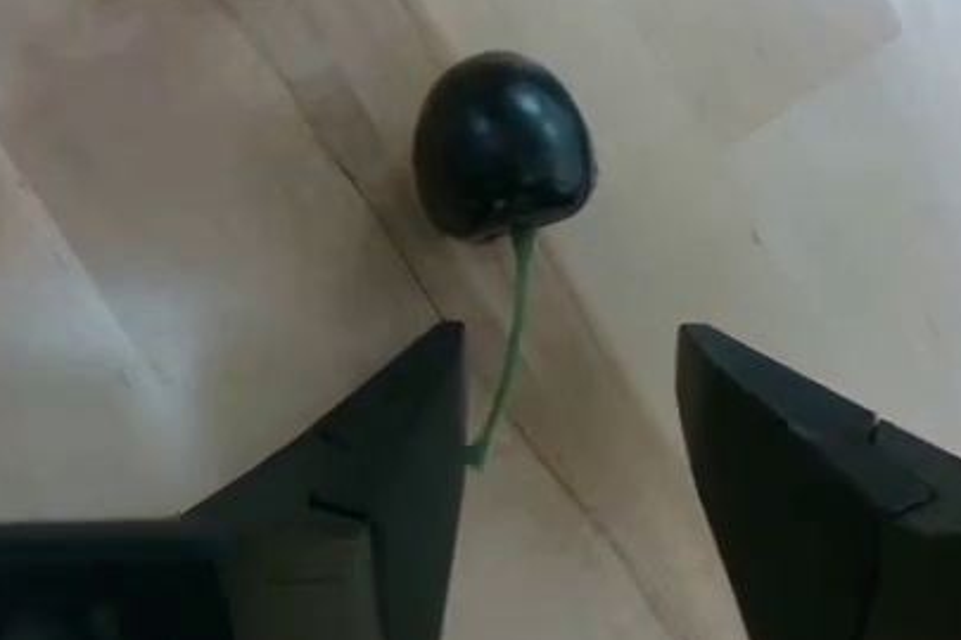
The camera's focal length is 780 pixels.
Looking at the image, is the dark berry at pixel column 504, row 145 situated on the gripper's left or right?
left
